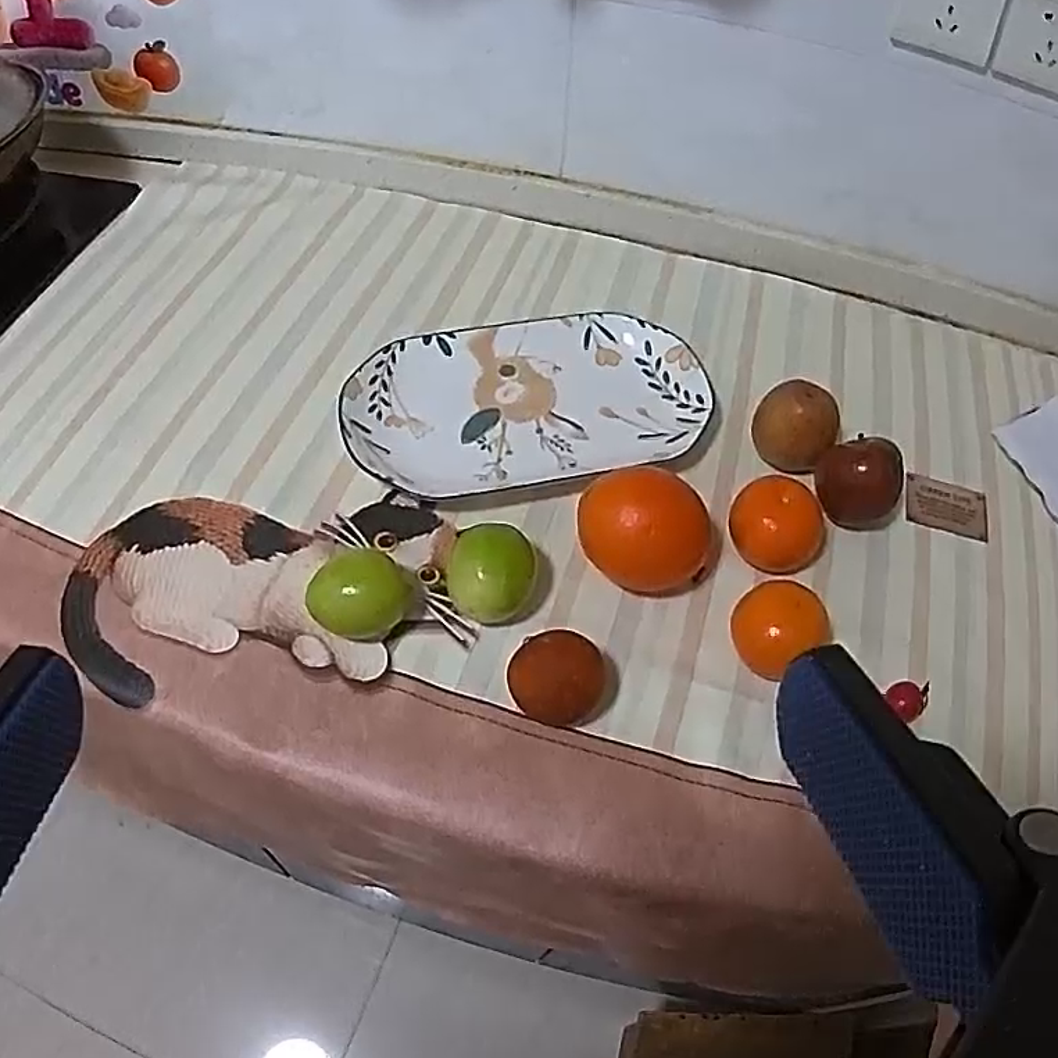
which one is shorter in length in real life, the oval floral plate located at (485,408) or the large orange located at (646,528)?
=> the large orange
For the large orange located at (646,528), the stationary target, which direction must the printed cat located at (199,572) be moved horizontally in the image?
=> right
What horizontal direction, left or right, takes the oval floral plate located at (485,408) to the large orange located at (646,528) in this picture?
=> right
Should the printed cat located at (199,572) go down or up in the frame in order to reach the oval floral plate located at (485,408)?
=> up
